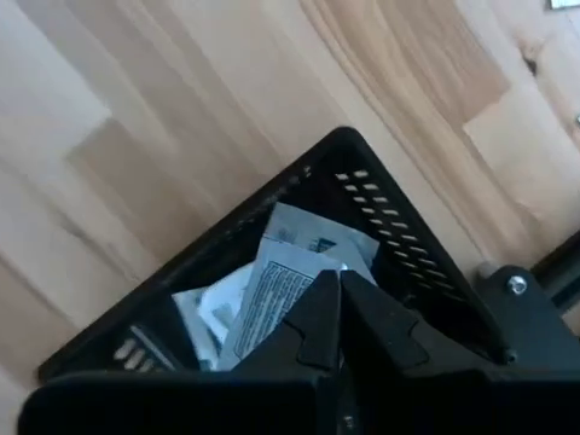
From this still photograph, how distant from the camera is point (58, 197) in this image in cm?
18.9

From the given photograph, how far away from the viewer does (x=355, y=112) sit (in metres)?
0.186

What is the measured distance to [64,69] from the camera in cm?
18.0

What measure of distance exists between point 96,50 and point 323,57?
0.104 m

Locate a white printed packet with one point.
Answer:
[273,296]

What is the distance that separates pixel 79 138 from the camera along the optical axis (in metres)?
0.185

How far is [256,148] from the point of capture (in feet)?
0.616

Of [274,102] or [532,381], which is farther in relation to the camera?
[274,102]

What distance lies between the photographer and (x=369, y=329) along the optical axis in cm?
7.2

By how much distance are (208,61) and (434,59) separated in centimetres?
10.6

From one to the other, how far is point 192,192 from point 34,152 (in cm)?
7.5

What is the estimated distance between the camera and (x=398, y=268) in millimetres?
202

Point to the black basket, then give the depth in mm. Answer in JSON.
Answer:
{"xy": [382, 207], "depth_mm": 168}

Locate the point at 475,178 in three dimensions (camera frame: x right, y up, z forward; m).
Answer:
(0.093, 0.020, 0.193)

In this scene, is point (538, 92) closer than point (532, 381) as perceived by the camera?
No

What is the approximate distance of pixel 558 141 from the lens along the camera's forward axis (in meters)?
0.191

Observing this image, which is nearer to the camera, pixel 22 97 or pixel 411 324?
pixel 411 324

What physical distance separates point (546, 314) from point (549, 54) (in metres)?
0.128

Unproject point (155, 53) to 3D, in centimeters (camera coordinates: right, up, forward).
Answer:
(-6.1, 7.5, 18.0)
